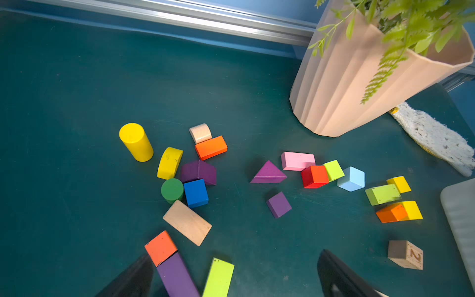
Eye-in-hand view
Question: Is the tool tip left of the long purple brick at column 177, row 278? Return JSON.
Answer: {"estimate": false}

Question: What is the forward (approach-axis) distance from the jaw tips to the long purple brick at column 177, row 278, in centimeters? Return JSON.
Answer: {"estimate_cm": 6}

